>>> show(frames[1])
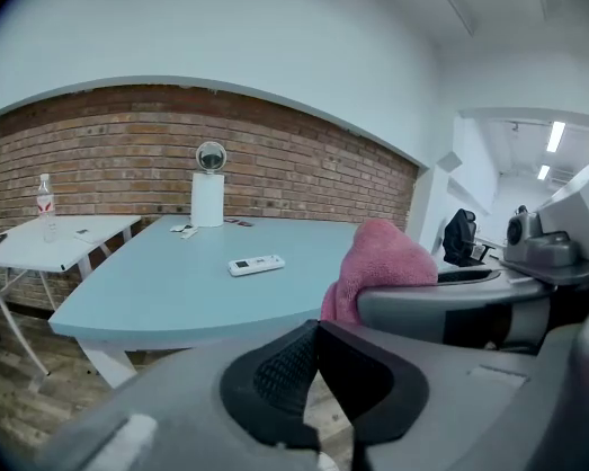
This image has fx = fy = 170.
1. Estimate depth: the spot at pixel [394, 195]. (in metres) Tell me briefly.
Around 1.400 m.
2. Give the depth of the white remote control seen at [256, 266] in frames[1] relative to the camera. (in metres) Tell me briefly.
About 0.378 m from the camera.
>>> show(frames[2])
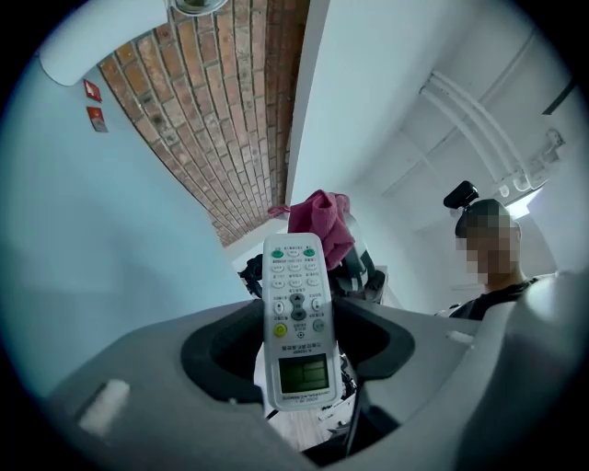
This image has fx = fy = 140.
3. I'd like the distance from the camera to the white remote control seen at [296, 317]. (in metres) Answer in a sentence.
The camera is 0.078 m from the white remote control seen at [296, 317].
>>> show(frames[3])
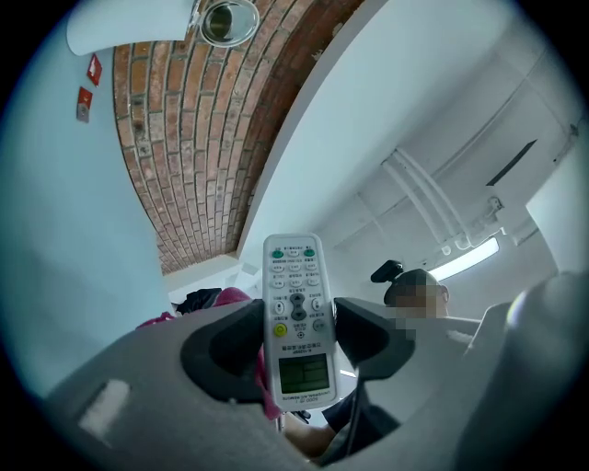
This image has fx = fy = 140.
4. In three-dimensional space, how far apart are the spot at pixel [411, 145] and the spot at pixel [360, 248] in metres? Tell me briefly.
About 1.859 m, straight-line.
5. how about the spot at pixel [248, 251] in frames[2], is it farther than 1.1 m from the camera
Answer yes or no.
Yes
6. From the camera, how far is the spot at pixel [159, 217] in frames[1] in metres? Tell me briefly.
Depth: 0.788 m.
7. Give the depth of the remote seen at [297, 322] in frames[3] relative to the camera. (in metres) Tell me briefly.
About 0.077 m.
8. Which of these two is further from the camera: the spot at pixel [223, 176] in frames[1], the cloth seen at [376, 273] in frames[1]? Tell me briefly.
The spot at pixel [223, 176] in frames[1].
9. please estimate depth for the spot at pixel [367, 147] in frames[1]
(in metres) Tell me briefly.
1.148 m.
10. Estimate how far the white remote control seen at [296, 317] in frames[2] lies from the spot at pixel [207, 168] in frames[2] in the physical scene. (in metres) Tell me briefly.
Somewhere around 0.796 m.
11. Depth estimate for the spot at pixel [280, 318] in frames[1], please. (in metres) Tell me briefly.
0.255 m.
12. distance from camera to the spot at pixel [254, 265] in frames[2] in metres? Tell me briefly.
2.462 m or so.
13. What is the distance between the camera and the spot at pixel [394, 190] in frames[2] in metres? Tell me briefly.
2.164 m or so.
